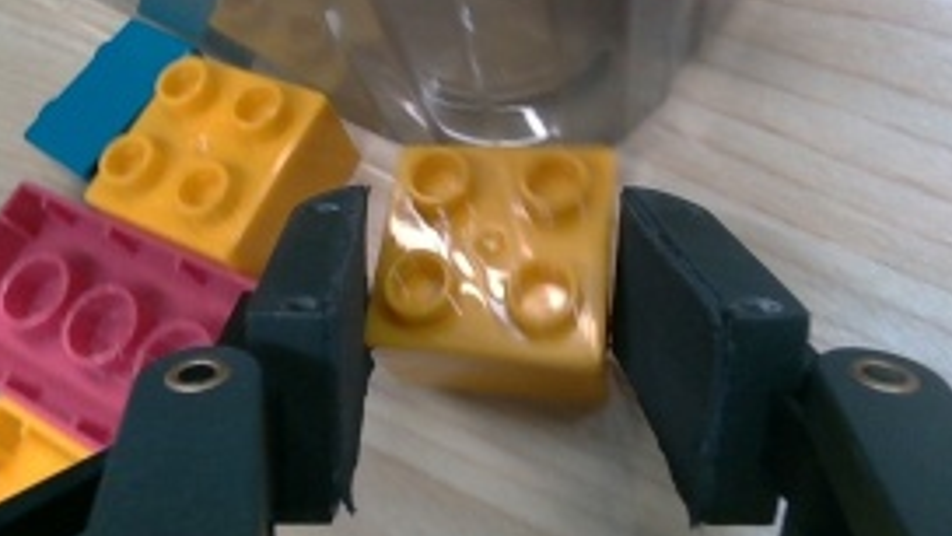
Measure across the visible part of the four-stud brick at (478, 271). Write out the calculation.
Physical span ≈ 2.5 cm
Opposite edges: (382, 266), (609, 280)
Span in the image = √((609 - 382)² + (280 - 266)²) = 227 px
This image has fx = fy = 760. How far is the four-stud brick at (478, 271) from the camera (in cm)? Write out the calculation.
Distance from the camera = focal length · physical span / span in the image = 760 · 2.5 / 227 = 8.4 cm
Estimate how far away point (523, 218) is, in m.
0.088
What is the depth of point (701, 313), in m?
0.071
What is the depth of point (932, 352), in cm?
10.1
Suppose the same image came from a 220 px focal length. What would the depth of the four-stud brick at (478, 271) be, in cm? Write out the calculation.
Distance from the camera = focal length · physical span / span in the image = 220 · 2.5 / 227 = 2.4 cm
